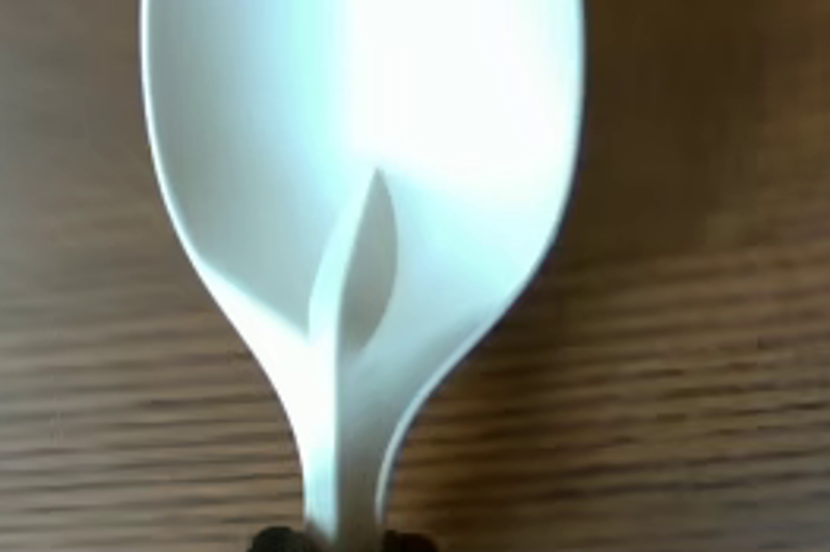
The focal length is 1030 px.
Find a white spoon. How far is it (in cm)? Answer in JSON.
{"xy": [364, 23], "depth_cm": 9.0}
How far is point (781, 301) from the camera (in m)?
0.100
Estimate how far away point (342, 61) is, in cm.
9.1
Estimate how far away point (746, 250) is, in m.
0.100
